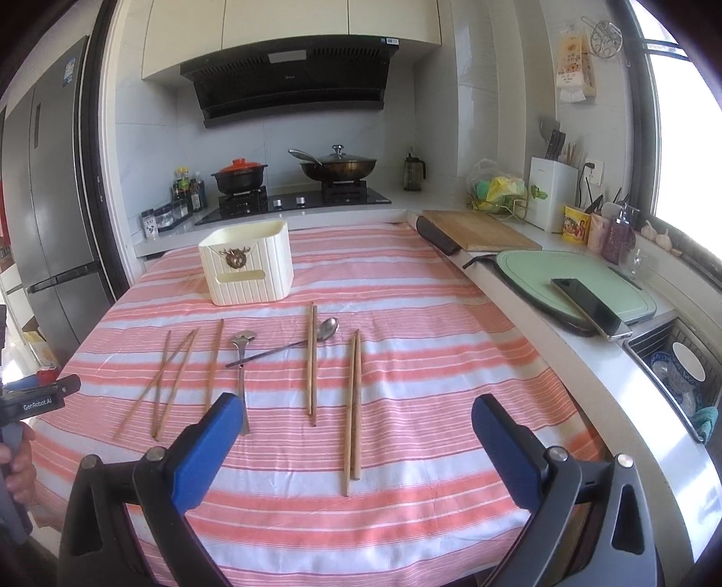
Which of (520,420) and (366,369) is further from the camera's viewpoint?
(366,369)

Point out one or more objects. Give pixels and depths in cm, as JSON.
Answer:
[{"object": "fan-handled spoon", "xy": [242, 360], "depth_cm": 35.5}, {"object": "round-bowled spoon", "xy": [327, 328], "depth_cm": 40.4}, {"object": "cream utensil holder", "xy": [248, 263], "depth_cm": 45.1}, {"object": "pink-and-white striped tablecloth", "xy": [406, 279], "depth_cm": 55.4}]

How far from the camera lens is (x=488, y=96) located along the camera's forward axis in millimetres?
737

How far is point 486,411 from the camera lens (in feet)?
0.318

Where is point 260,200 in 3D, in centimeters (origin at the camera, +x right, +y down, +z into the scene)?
(-40.1, -46.9, 105.1)

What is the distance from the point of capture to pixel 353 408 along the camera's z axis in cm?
29.7

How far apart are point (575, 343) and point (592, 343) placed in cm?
3.7

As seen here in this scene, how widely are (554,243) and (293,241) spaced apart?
777 mm

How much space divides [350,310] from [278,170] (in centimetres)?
113.2

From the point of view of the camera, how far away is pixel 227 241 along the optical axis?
53.4 centimetres

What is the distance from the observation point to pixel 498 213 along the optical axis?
839 mm

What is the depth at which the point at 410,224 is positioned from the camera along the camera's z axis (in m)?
0.865

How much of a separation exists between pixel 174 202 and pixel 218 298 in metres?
0.847

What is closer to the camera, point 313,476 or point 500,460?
point 500,460

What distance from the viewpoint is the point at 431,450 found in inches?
9.67

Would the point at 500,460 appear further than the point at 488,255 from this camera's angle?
No

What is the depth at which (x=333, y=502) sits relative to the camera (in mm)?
201

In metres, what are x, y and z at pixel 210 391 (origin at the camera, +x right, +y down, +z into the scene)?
(-0.187, 0.102, 0.311)
